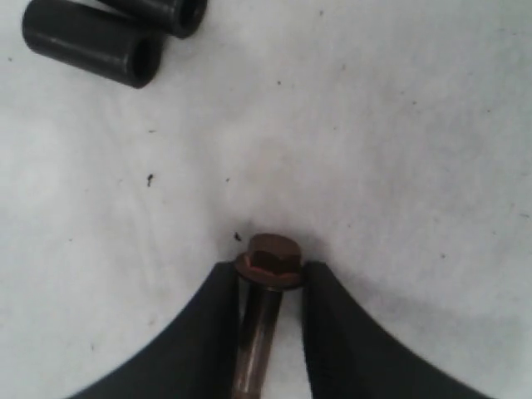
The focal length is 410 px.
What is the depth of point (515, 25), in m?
0.104
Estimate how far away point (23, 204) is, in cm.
13.6
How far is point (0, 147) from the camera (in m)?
0.135
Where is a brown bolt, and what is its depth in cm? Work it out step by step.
Position in the image: (270, 265)
Edges: (266, 369), (269, 234)
Size in the image = sqrt((269 - 266)**2 + (369 - 234)**2) = 135 px
Actual size ~ 3.7 cm
Depth = focal length * actual size / size in the image = 410 * 3.7 / 135 = 11.2 cm
